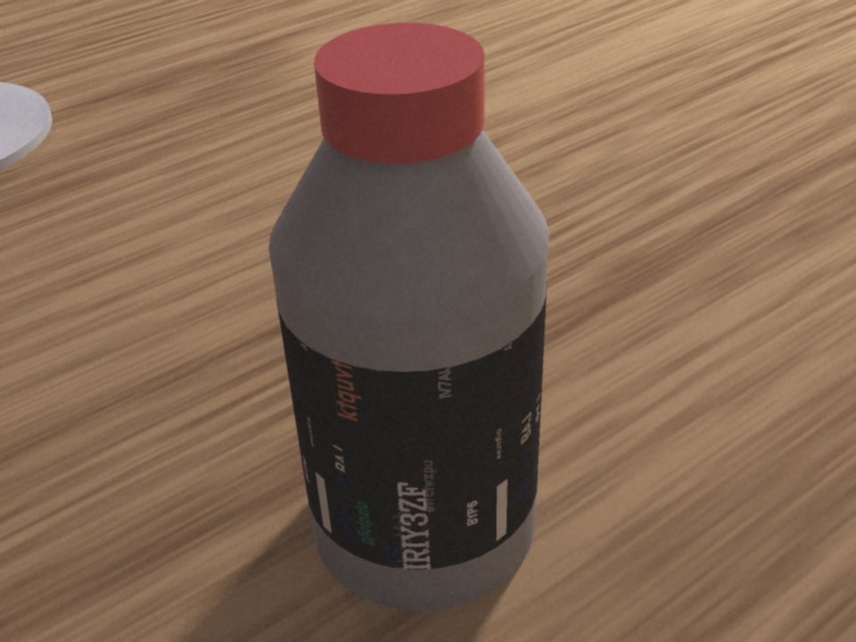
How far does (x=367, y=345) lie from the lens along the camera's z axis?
0.186 metres

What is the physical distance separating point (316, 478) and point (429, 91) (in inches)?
3.67

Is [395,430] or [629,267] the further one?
[629,267]

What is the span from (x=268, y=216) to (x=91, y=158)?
0.295 feet

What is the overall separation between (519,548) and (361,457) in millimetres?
54

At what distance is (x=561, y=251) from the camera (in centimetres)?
34.4

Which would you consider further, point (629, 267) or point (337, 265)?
point (629, 267)

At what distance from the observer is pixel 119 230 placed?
0.364 meters

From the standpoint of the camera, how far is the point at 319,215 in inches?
7.29

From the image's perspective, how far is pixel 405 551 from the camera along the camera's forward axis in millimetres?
221

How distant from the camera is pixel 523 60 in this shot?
46.5 cm

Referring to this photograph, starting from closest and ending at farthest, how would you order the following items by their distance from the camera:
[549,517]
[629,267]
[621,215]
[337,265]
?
[337,265] → [549,517] → [629,267] → [621,215]

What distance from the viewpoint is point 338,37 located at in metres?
0.187

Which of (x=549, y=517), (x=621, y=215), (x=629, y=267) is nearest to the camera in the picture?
(x=549, y=517)

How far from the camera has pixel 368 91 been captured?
0.554 ft

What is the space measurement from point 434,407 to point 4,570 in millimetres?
124

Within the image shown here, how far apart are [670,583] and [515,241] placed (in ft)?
0.323

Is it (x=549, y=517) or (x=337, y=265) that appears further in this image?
(x=549, y=517)

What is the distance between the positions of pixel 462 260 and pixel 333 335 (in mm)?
28

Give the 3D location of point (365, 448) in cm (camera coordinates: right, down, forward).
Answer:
(-1.3, 2.5, 20.3)

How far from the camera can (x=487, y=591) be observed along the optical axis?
0.236 m

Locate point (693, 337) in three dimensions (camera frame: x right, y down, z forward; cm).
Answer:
(8.0, 0.5, 30.7)

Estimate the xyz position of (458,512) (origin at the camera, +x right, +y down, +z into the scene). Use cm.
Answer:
(0.6, 4.0, 21.4)
